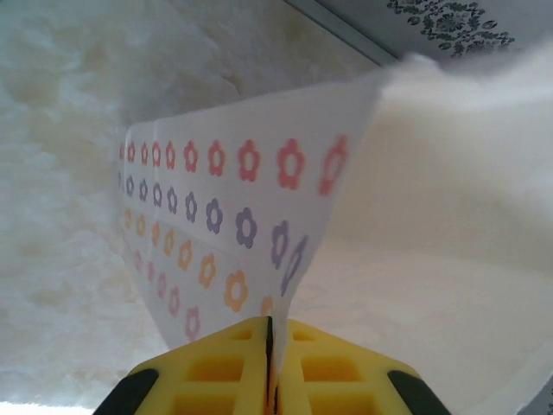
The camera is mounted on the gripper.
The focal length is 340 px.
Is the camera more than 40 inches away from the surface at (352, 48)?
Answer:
No.
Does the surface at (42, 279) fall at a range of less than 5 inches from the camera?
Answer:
No.
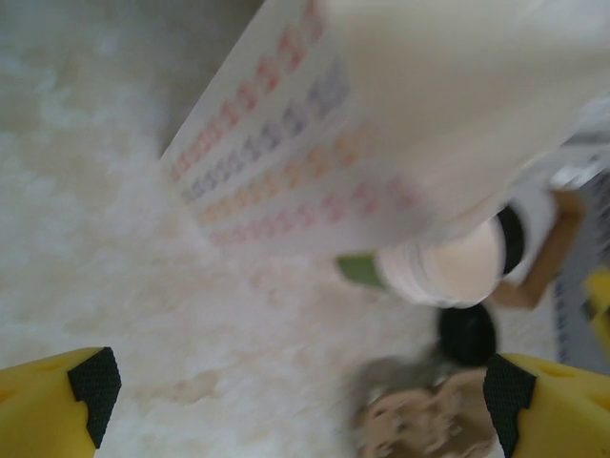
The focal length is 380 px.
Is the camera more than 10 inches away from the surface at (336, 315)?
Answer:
Yes.
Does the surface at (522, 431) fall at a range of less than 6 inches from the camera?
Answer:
Yes.
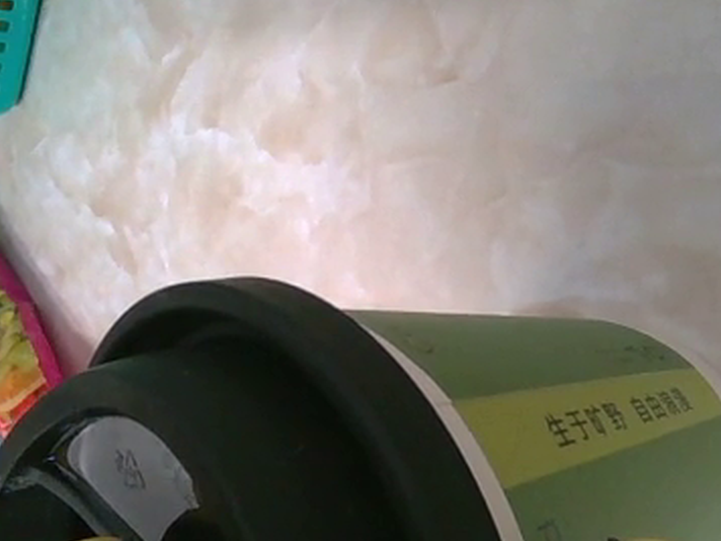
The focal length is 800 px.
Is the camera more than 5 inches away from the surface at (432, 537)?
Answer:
No.
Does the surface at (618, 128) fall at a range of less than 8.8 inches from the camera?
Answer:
Yes.
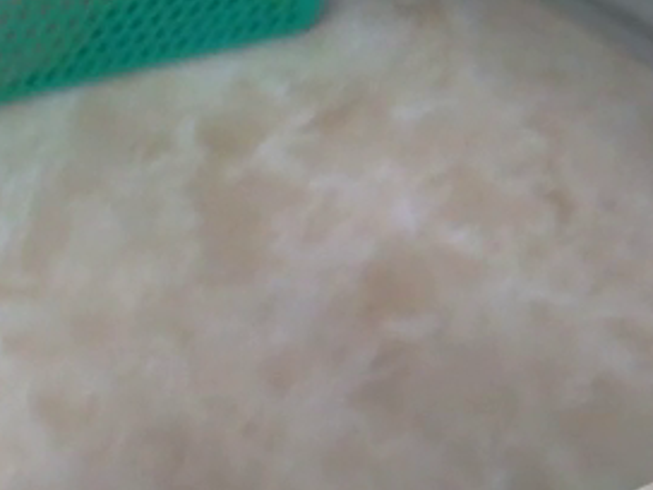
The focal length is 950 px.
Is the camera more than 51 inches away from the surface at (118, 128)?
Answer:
No.
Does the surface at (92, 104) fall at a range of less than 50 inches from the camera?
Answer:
Yes.
